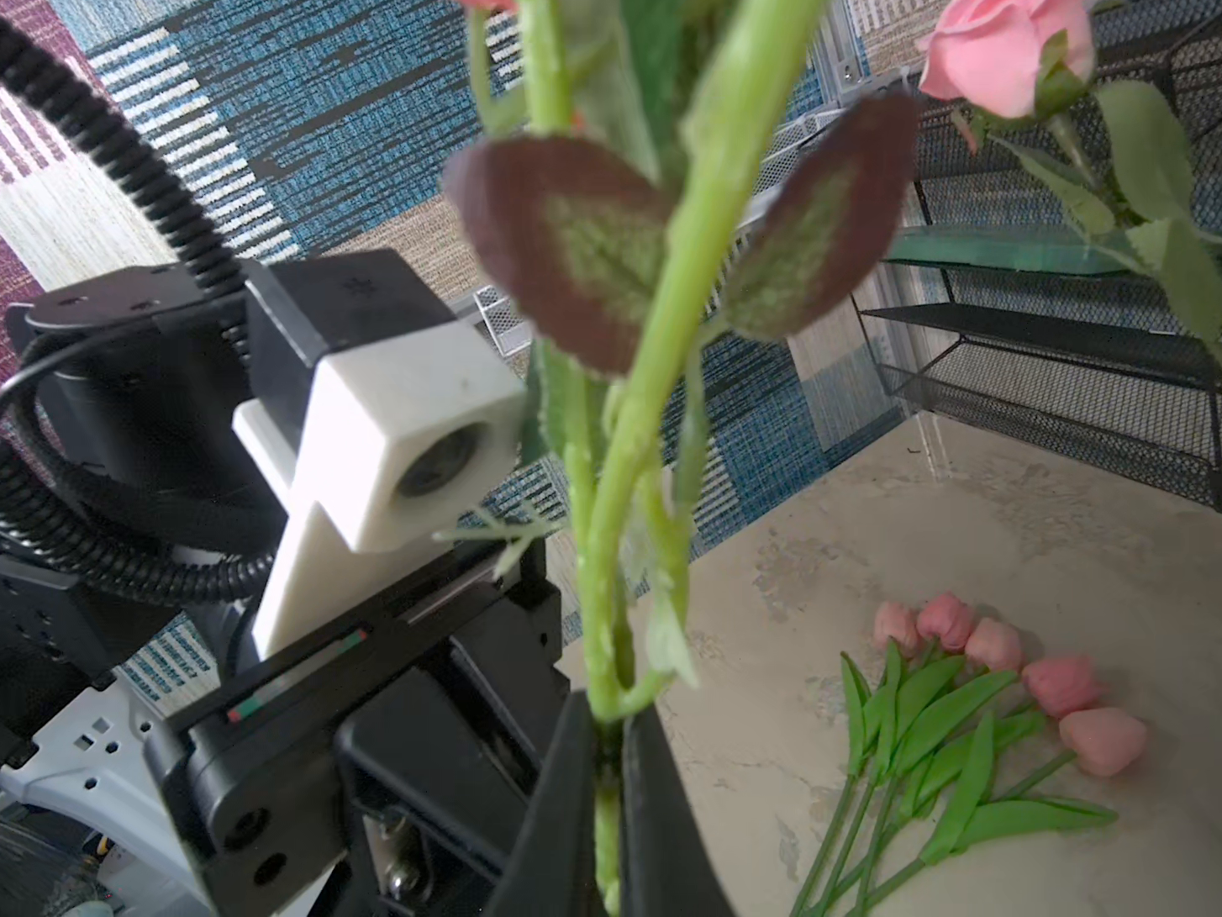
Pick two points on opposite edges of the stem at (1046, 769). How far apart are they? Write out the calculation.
True size ≈ 5.7 cm
Opposite edges: (1001, 800), (1074, 751)
Size in the image = √((1074 - 1001)² + (800 - 751)²) = 88 px
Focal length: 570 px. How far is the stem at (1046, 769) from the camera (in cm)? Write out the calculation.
Depth = focal length · true size / size in the image = 570 · 5.7 / 88 = 36.9 cm
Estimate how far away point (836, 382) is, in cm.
79.2
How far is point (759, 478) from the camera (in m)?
0.796
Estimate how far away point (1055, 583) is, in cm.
49.4
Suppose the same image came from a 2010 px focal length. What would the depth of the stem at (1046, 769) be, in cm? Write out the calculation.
Depth = focal length · true size / size in the image = 2010 · 5.7 / 88 = 130.2 cm
